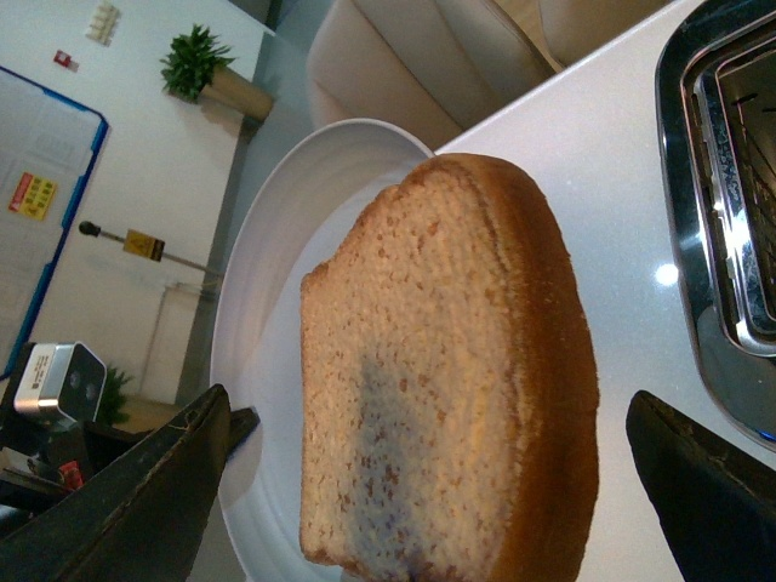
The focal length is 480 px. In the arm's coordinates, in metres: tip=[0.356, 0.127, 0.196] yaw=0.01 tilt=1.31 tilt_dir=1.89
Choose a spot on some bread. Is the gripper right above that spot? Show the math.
Bread: at (437, 389)
Spot straight below the gripper: (436, 408)
Offset right in the picture ≈ 0.000 m
Offset up in the picture ≈ 0.004 m
Picture right, in the arm's axes = (cos(yaw), sin(yaw)) = (cos(0.01), sin(0.01)) = (1.000, 0.010)
Picture up, in the arm's axes = (-sin(yaw), cos(yaw)) = (-0.010, 1.000)
Move = offset right × picture right + offset up × picture up = 0.000 × (1.000, 0.010) + 0.004 × (-0.010, 1.000) = (0.000, 0.004) m
Target = tip + move = (0.356, 0.127) + (0.000, 0.004) = (0.356, 0.131) m
Distance to move = √(0.000² + 0.004²) = 0.004 m
Lined up (within 0.02 m)? 0.004 < 0.02, so yes
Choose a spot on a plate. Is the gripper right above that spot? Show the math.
Plate: at (268, 315)
Spot straight below the gripper: (436, 408)
Offset right in the picture ≈ -0.157 m
Offset up in the picture ≈ 0.118 m
Picture right, in the arm's axes = (cos(yaw), sin(yaw)) = (cos(0.01), sin(0.01)) = (1.000, 0.010)
Picture up, in the arm's axes = (-sin(yaw), cos(yaw)) = (-0.010, 1.000)
Move = offset right × picture right + offset up × picture up = -0.157 × (1.000, 0.010) + 0.118 × (-0.010, 1.000) = (-0.158, 0.116) m
Target = tip + move = (0.356, 0.127) + (-0.158, 0.116) = (0.198, 0.243) m
Distance to move = √((-0.158)² + 0.116²) = 0.196 m
Lined up (within 0.02 m)? 0.196 ≥ 0.02, so no
